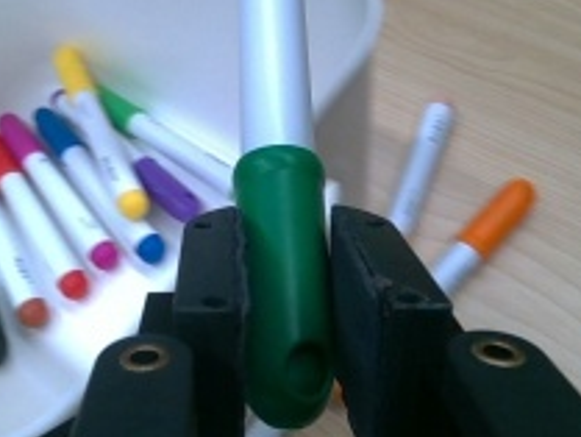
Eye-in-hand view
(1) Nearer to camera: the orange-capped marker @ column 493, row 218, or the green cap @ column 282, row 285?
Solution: green cap
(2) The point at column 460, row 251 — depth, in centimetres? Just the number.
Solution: 27.8
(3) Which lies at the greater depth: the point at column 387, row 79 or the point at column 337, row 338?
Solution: point at column 387, row 79
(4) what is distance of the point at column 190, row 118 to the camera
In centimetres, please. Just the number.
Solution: 33.7
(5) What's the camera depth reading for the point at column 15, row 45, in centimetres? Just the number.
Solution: 34.4
